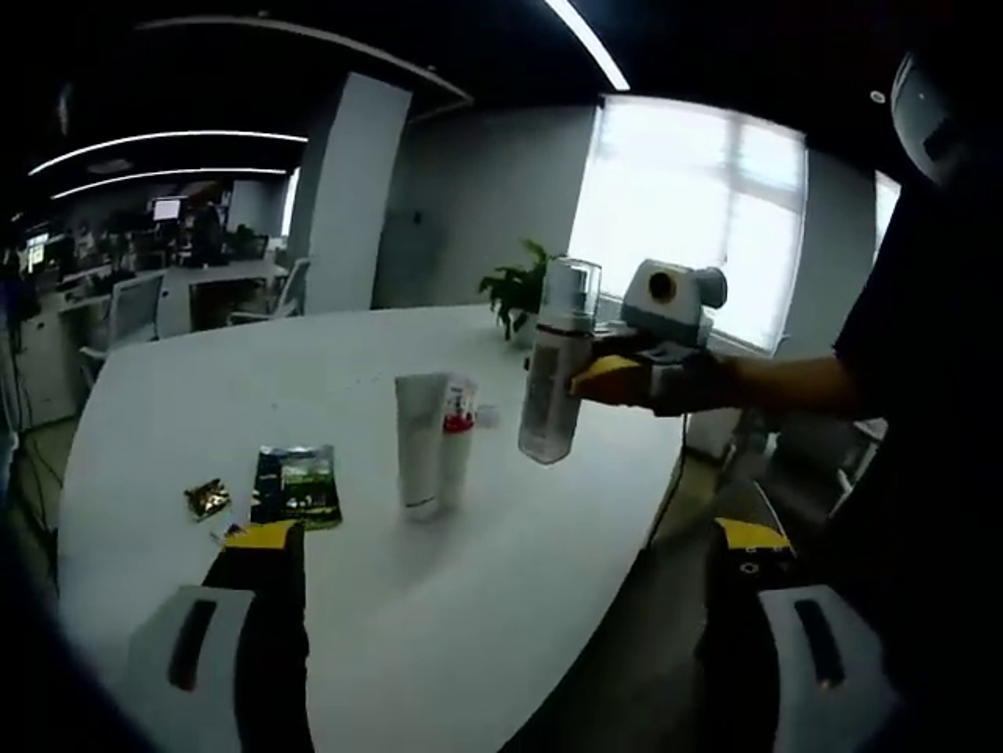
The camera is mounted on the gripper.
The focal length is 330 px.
Input: Would the potted plant at <513, 289> need a longer hook than the white tube at <419, 391> to pull it in to the camera?
Output: Yes
Input: A robot must accept the correct claim about distance to the camera. Which does it accept: the potted plant at <513, 289> is nearer or the white tube at <419, 391> is nearer?
Output: The white tube is nearer
